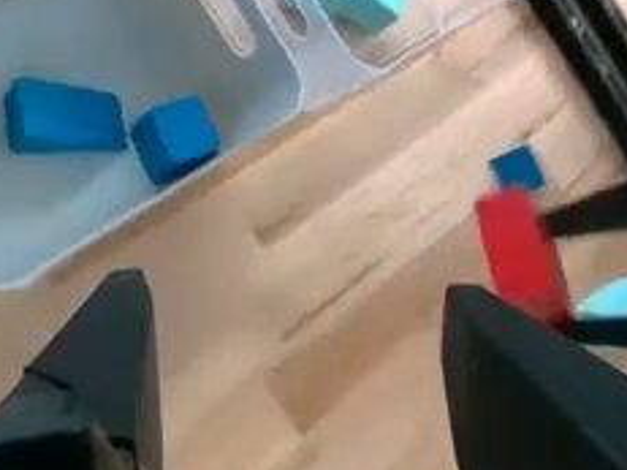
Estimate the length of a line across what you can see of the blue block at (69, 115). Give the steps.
True size ≈ 5.6 cm
Opposite edges: (6, 115), (120, 115)
Size in the image = 120 − 6 = 114 px
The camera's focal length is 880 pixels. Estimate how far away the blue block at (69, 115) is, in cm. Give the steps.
Distance from the camera = focal length × true size ÷ size in the image = 880 × 5.6 ÷ 114 = 43.2 cm
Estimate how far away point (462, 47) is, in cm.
62.1
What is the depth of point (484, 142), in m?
0.600
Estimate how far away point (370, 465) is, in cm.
47.1
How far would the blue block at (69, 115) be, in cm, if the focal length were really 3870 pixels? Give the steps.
Distance from the camera = focal length × true size ÷ size in the image = 3870 × 5.6 ÷ 114 = 190.1 cm
